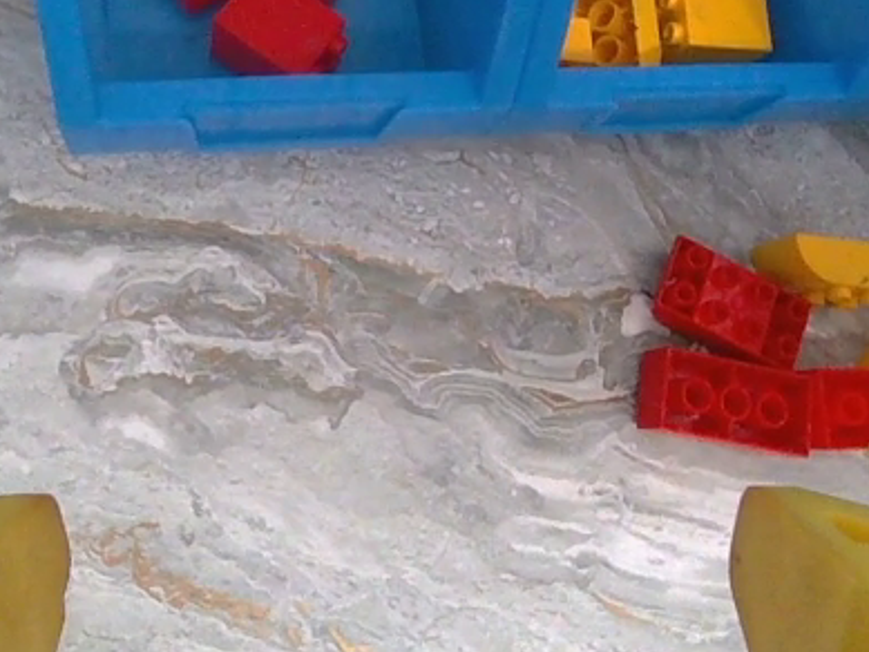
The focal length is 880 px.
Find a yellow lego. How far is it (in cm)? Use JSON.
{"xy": [836, 271], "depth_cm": 34.8}
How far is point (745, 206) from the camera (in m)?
0.38
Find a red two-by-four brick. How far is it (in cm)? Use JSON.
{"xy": [693, 394], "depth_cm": 33.8}
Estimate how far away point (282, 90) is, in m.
0.29
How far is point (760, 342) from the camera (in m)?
0.35
